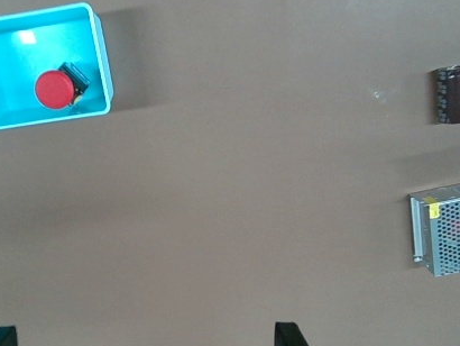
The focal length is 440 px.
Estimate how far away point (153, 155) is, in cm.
52.6
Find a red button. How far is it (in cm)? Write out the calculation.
Pixel: (54, 85)
Edge pixels: (35, 89), (73, 89)
Apparent size = 73 - 35 = 38 px
Actual size: about 3.8 cm
Distance from the camera = focal length * actual size / apparent size = 440 * 3.8 / 38 = 44.0 cm
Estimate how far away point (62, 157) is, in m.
0.530
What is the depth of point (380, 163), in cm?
52.3
